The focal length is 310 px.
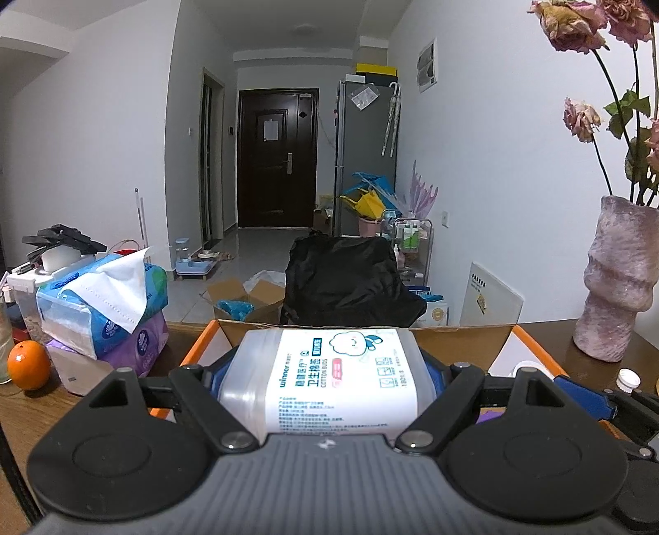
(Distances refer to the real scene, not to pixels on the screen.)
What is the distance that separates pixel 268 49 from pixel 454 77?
3.327 m

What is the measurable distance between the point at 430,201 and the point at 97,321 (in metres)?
1.925

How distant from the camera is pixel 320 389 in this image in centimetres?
9.0

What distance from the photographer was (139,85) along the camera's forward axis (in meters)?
1.858

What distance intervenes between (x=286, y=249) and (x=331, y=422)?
11.284 ft

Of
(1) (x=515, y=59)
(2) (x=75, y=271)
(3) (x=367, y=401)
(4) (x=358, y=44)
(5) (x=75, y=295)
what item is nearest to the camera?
(3) (x=367, y=401)

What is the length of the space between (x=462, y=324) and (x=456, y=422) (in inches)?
57.08

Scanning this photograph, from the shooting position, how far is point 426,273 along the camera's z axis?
1.925 meters

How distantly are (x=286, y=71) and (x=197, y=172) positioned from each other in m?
2.184

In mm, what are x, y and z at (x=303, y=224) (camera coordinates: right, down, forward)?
(-372, -768, 4597)

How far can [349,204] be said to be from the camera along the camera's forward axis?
8.473ft

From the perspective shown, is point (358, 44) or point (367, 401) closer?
point (367, 401)

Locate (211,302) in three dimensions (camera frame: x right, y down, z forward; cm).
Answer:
(-66.2, 15.6, 165.4)

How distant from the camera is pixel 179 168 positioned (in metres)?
2.463

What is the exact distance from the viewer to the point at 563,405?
66 millimetres

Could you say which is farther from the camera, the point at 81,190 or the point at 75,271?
the point at 81,190

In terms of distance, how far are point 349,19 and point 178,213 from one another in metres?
2.796

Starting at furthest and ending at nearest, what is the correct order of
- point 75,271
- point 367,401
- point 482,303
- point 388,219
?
point 388,219
point 482,303
point 75,271
point 367,401

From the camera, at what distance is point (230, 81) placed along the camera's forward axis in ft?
11.517

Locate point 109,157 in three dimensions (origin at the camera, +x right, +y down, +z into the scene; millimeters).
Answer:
(-1902, -1022, 2031)

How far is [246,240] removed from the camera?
12.614ft

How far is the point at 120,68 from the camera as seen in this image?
5.780 ft

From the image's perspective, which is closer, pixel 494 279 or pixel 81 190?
pixel 494 279
